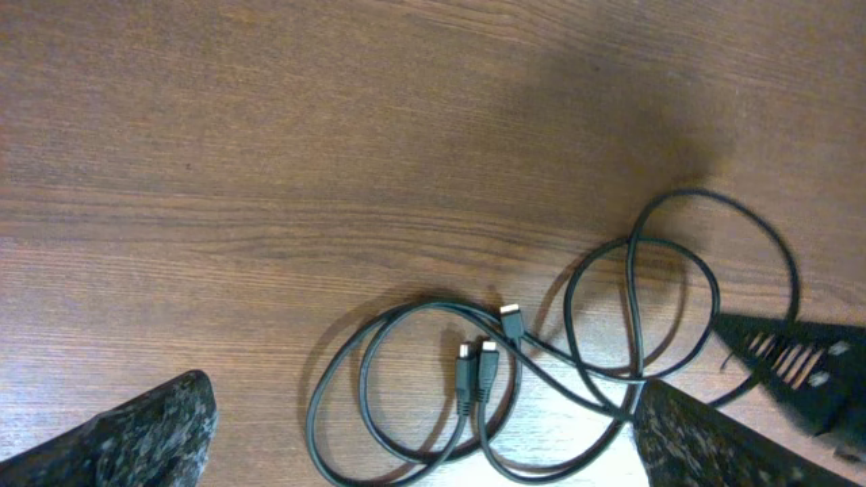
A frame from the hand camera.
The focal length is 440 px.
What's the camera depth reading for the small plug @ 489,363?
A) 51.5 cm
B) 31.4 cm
B
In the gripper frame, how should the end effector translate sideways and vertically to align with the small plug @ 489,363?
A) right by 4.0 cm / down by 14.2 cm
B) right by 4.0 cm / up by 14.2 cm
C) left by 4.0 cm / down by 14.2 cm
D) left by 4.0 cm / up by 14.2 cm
A
